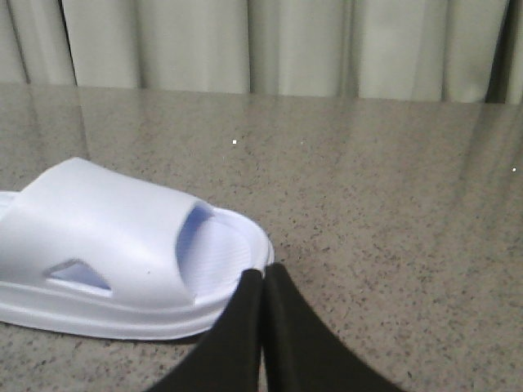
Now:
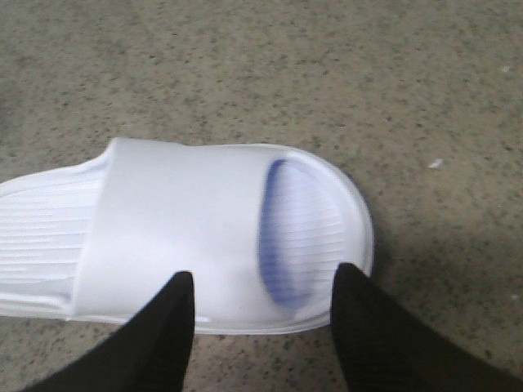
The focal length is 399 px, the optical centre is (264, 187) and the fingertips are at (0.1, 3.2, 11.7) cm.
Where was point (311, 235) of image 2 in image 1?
[221, 263]
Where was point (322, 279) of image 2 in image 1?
[224, 286]
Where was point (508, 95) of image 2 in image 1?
[378, 222]
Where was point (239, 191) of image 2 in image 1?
[166, 211]
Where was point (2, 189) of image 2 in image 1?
out of view
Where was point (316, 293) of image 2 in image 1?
[217, 289]
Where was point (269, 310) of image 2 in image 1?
[175, 280]
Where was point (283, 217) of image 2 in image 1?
[202, 249]
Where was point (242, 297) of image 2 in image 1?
[152, 264]
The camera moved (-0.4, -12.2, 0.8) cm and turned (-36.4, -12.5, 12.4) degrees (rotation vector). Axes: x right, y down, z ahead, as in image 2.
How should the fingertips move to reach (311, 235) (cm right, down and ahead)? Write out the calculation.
Match in image 1: (221, 263)
Lens distortion: small
Without the rotation = (221, 263) rotated by (36.4, 12.5, -12.4) degrees = (300, -5)
Disparity in y = -5 - 235 = -240 px
Pixels from centre = -5 - 187 = -192 px
Depth = (focal length * move down - pixels from centre * move ahead) / disparity = (399 * (-12.2) - (-192) * 0.8) / (-240) = (-4867.8 - (-153.6)) / (-240) = -4714.2 / (-240) = 19.6 cm
Right of the camera = (x - centre x) * depth / focal length = (311 - 264) * 19.6 / 399 = 2.3 cm
Down from the camera = (y - centre y) * depth / focal length = (235 - 187) * 19.6 / 399 = 2.4 cm
From the fingertips = (right, down, depth) - fingertips = (2.3, 2.4, 19.6) - (0.1, 3.2, 11.7) = (2.2, -0.8, 7.9) cm
Between the fingers? no
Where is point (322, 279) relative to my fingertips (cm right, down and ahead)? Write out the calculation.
Match in image 1: (224, 286)
Lens distortion: small
Without the rotation = (224, 286) rotated by (36.4, 12.5, -12.4) degrees = (308, 19)
Disparity in y = 19 - 279 = -260 px
Pixels from centre = 19 - 187 = -168 px
Depth = (focal length * move down - pixels from centre * move ahead) / disparity = (399 * (-12.2) - (-168) * 0.8) / (-260) = (-4867.8 - (-134.4)) / (-260) = -4733.4 / (-260) = 18.2 cm
Right of the camera = (x - centre x) * depth / focal length = (322 - 264) * 18.2 / 399 = 2.6 cm
Down from the camera = (y - centre y) * depth / focal length = (279 - 187) * 18.2 / 399 = 4.2 cm
From the fingertips = (right, down, depth) - fingertips = (2.6, 4.2, 18.2) - (0.1, 3.2, 11.7) = (2.5, 1.0, 6.5) cm
Between the fingers? no
